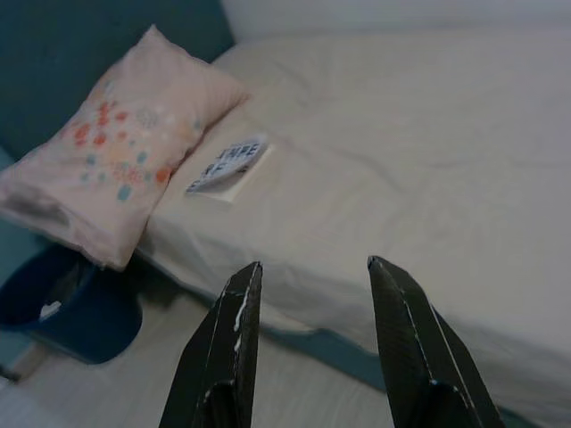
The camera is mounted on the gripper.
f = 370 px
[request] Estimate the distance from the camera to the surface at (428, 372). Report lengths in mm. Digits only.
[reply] 70
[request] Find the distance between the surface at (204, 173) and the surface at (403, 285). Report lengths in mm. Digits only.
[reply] 765
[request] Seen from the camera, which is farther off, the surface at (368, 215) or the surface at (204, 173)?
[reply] surface at (204, 173)
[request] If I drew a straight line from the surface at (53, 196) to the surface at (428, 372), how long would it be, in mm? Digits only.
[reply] 877
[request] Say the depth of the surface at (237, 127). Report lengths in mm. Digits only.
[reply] 944
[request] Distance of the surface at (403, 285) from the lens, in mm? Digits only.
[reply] 92
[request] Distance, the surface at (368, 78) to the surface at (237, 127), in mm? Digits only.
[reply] 345
